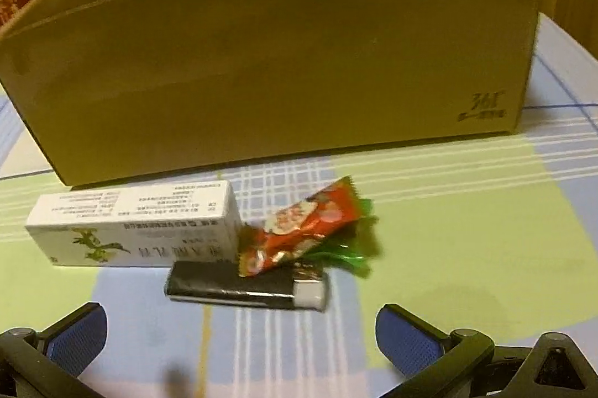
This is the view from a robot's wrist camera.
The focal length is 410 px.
- If this photo were flipped top-to-bottom, on which side of centre would the white box at (142,226) be: left or right?
(a) right
(b) left
- b
- Holding which one near the lens would let the robot see less of the scene, the red snack packet at (302,226) or the carton at (332,24)?
(a) the red snack packet
(b) the carton
- b
- Photographed from the same distance, which would take up more pixels in the image, the red snack packet at (302,226) or the carton at (332,24)?
(a) the red snack packet
(b) the carton
- b
